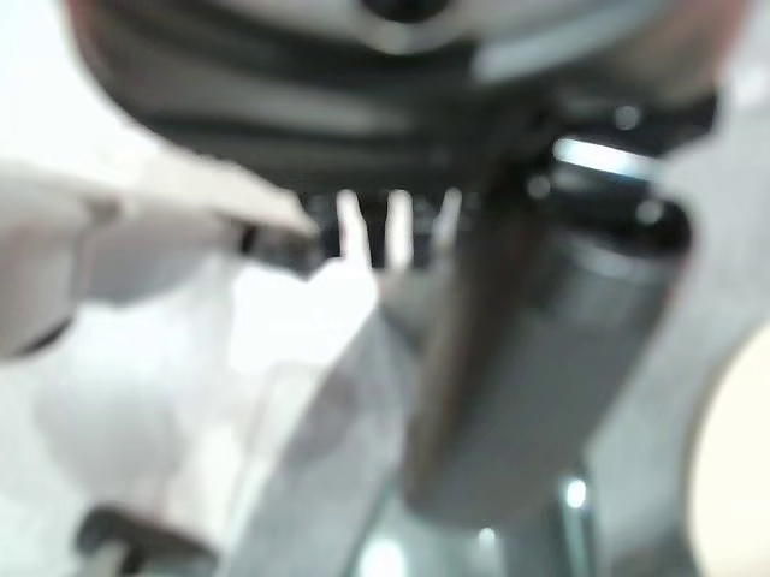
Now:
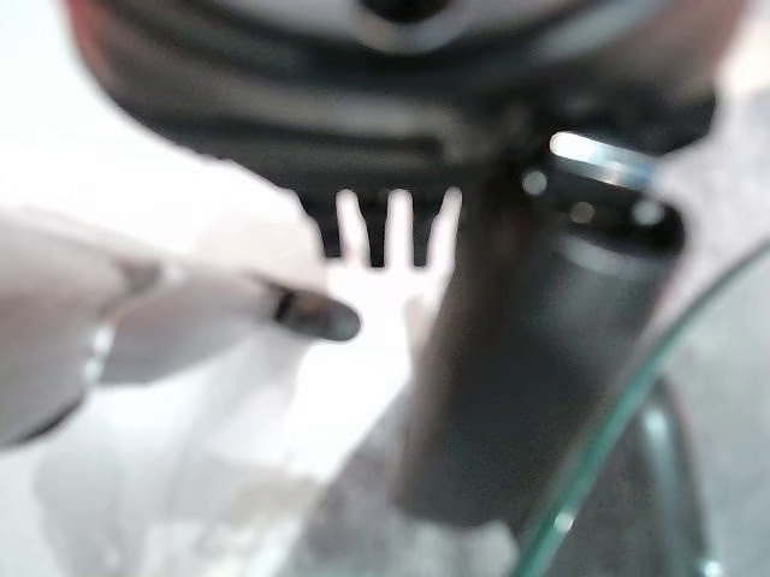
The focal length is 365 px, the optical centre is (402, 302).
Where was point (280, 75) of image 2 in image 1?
on the gripper
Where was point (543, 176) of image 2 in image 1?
on the gripper
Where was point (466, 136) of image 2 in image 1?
on the gripper
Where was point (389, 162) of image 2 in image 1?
on the gripper
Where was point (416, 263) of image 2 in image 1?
on the gripper
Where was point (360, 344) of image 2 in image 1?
[328, 275]
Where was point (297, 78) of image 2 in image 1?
on the gripper
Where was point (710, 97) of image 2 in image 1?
on the gripper
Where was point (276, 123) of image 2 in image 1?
on the gripper
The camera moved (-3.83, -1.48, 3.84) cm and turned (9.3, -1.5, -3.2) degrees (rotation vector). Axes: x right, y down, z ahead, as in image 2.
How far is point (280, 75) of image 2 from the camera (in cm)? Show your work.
Same point in image 1: it moves with the camera, so can't triangulate
Depth by eye ≈ 4.4 cm
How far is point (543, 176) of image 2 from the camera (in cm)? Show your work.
Same point in image 1: it moves with the camera, so can't triangulate
Depth by eye ≈ 5.5 cm
